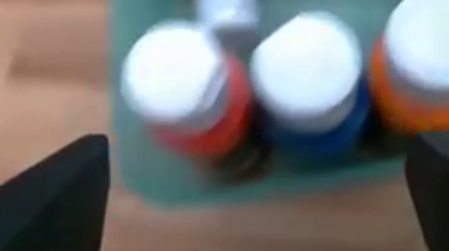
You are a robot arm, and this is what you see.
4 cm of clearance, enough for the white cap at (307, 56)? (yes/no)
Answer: yes
